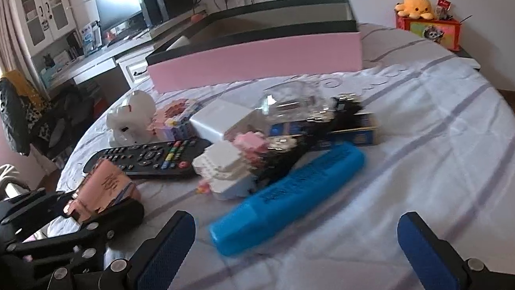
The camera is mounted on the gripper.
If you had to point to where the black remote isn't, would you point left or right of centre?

Right.

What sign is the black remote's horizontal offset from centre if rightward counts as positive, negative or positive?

Negative.

